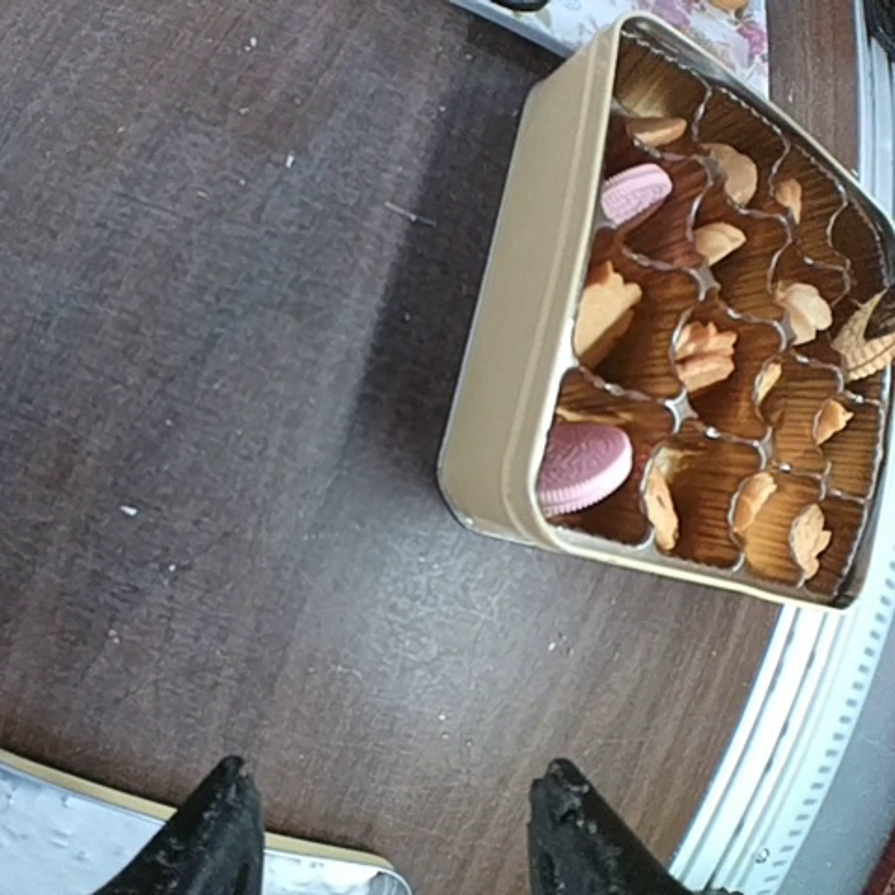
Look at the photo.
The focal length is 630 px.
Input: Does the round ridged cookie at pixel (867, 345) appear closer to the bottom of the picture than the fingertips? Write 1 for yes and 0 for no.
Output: 0
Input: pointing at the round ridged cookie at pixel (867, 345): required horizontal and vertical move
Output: right 17.9cm, up 5.1cm
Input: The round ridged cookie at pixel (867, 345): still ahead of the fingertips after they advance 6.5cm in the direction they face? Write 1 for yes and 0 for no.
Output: 1
